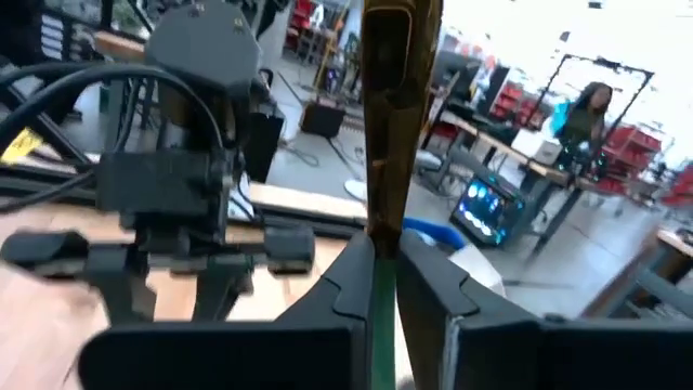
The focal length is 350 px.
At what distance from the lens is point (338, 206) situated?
0.855 m

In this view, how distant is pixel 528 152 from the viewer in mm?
3059

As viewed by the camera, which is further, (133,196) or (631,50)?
(631,50)

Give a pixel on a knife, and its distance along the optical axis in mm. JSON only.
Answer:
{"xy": [392, 130], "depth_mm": 87}

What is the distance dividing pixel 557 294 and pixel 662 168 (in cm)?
296.7

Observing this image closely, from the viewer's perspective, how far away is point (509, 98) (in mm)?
3964

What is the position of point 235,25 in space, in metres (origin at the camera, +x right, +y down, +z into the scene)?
(-0.071, -0.108, 0.225)

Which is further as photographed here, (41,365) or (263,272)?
(263,272)

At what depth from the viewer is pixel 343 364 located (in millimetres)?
35

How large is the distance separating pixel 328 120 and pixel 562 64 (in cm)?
257.0

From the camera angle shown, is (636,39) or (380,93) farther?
(636,39)

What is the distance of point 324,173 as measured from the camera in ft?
10.216

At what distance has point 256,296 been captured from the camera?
52.1 cm

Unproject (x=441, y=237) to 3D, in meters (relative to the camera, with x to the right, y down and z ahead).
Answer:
(0.679, 0.314, 2.512)

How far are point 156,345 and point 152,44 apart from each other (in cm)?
20.8

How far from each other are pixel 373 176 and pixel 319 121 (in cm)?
382.3

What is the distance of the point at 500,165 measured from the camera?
3.659 metres

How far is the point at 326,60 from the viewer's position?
4.982 m
